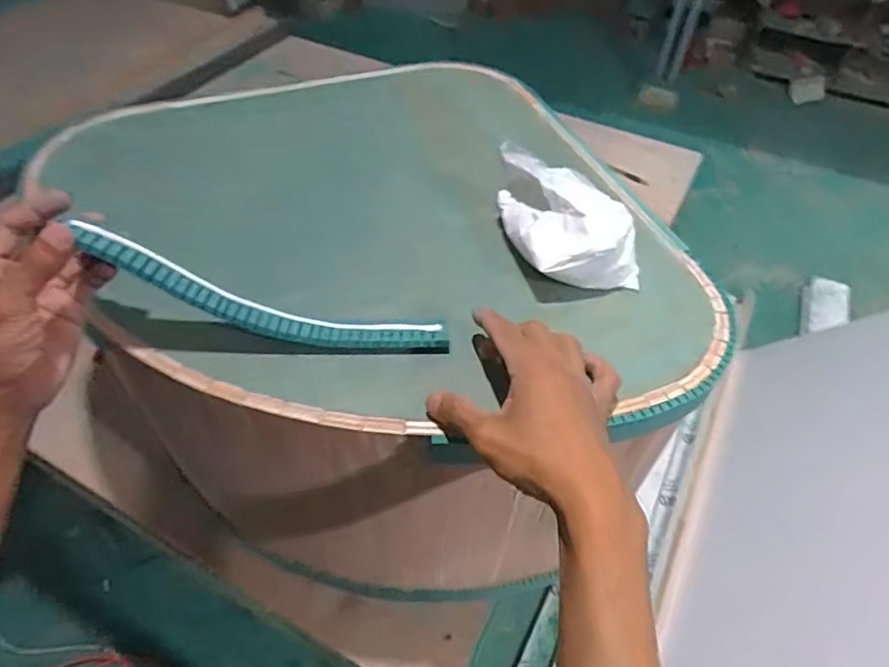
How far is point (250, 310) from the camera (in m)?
0.416
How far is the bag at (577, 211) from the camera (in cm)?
50.4
